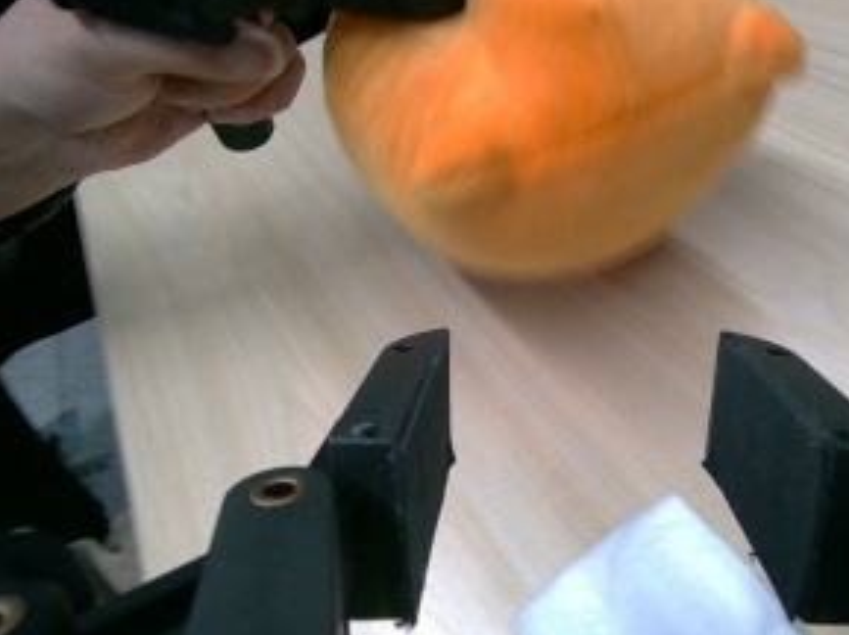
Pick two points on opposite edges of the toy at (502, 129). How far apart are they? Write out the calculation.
Physical size ≈ 12.6 cm
Endpoints: (336, 129), (753, 129)
Size in pixels = 753 - 336 = 417 px
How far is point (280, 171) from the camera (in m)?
0.38
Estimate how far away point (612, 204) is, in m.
0.18
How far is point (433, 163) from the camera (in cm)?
16.7
